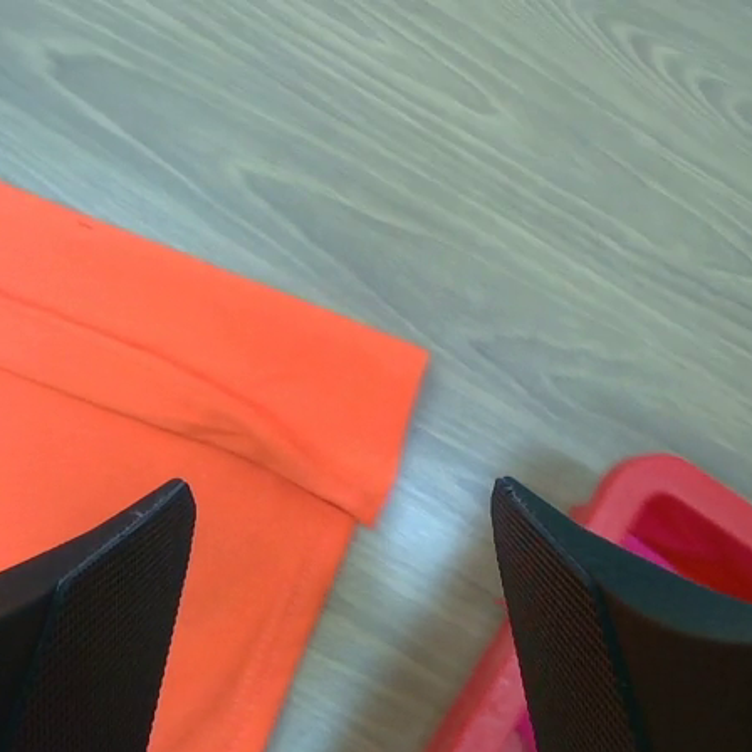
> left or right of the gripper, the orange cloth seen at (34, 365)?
left
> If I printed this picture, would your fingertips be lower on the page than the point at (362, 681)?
no
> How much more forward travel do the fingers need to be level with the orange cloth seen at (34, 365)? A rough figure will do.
12 cm
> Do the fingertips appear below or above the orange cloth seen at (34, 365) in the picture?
below
